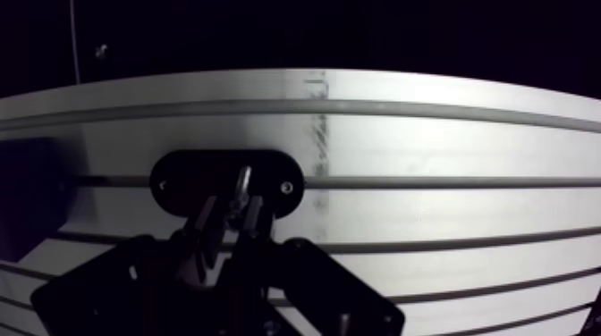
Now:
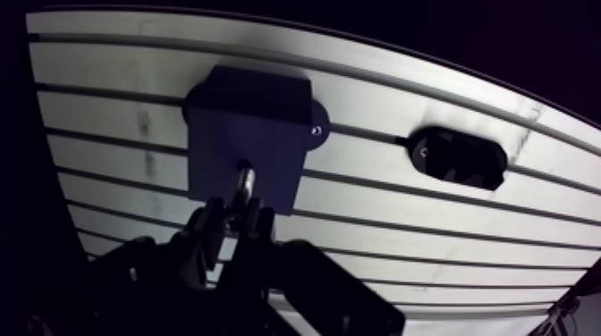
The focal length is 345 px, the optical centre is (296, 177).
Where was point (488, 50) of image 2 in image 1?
[199, 33]
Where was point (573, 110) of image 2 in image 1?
[394, 61]
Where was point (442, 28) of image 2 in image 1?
[138, 35]
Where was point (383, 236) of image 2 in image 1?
hidden
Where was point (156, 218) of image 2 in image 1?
[12, 297]
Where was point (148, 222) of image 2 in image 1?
[11, 302]
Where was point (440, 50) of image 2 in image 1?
[144, 59]
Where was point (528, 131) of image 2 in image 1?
[321, 118]
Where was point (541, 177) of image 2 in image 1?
[401, 186]
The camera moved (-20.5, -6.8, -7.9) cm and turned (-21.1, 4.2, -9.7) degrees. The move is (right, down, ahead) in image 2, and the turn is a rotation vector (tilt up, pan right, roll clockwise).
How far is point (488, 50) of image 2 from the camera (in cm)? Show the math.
Same point in image 1: (199, 33)
Lens distortion: too large to triangulate
Estimated depth ≈ 22.7 cm
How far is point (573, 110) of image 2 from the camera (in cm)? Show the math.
Same point in image 1: (394, 61)
Lens distortion: too large to triangulate
Estimated depth ≈ 25.0 cm
